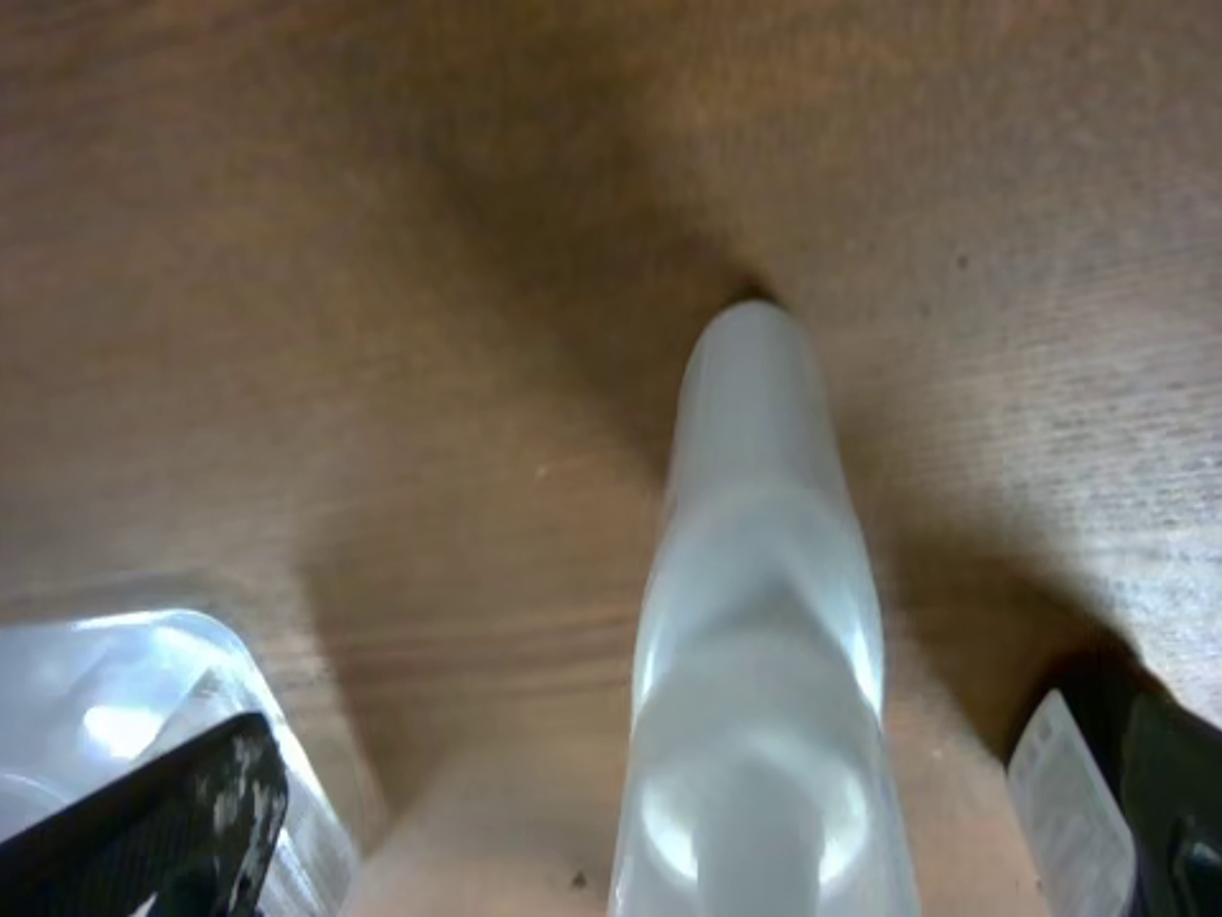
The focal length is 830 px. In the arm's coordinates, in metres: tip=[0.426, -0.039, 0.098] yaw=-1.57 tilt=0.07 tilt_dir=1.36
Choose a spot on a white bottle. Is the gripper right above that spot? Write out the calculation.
White bottle: at (759, 806)
Where the gripper would land: (667, 758)
Offset right in the picture ≈ 0.011 m
Offset up in the picture ≈ 0.004 m
Picture right, in the arm's axes = (cos(yaw), sin(yaw)) = (cos(-1.57), sin(-1.57)) = (0.001, -1.000)
Picture up, in the arm's axes = (-sin(yaw), cos(yaw)) = (1.000, 0.001)
Move = offset right * picture right + offset up * picture up = 0.011 * (0.001, -1.000) + 0.004 * (1.000, 0.001) = (0.004, -0.011) m
New position = tip + move = (0.426, -0.039) + (0.004, -0.011) = (0.430, -0.050) m
Length of the move = sqrt(0.004^2 + (-0.011)^2) = 0.012 m
Lined up (within 0.02 m)? 0.012 < 0.02, so yes
